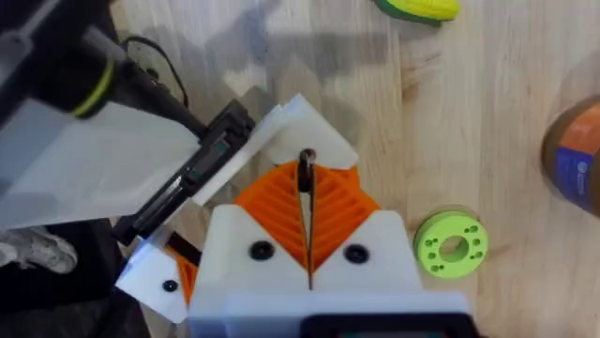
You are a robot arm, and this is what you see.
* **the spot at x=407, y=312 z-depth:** 10.0 cm
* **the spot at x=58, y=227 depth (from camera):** 135.7 cm
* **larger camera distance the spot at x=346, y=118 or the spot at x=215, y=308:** The spot at x=346, y=118
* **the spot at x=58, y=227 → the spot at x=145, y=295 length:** 143.4 cm
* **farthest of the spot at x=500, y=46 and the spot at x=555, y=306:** The spot at x=555, y=306
